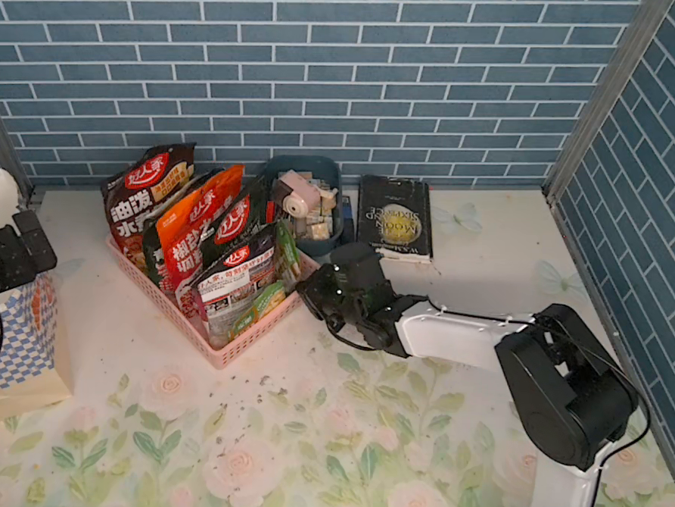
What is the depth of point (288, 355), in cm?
98.2
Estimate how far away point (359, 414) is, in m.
0.914
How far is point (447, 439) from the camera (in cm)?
88.9
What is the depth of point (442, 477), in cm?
84.9
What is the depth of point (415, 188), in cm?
122.6
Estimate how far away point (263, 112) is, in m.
1.124
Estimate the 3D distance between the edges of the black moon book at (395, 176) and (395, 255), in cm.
21.0
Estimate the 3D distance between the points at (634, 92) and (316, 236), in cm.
63.9
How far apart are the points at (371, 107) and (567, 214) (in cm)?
52.5
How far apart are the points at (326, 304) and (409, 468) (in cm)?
28.3
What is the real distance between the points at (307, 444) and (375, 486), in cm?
11.8
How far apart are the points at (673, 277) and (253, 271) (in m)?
0.690
